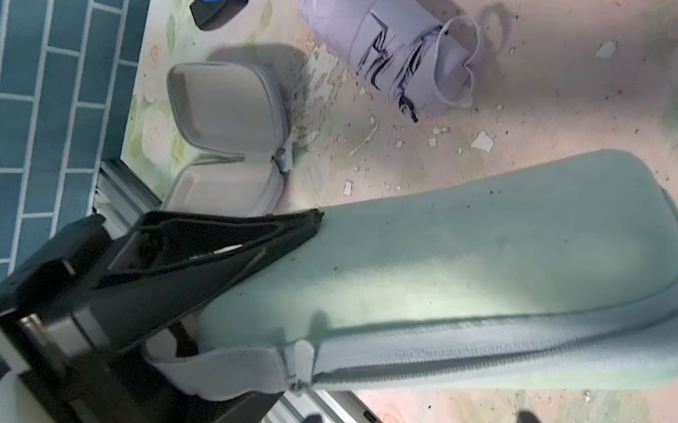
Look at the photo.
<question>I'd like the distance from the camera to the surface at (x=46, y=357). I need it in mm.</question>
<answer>approximately 174mm</answer>
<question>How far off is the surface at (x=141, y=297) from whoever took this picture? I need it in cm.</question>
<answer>approximately 16.6cm</answer>
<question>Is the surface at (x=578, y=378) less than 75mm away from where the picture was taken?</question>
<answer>no</answer>
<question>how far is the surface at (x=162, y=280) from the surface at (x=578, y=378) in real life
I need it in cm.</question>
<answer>approximately 13.4cm</answer>
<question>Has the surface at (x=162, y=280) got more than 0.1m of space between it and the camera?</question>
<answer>yes</answer>
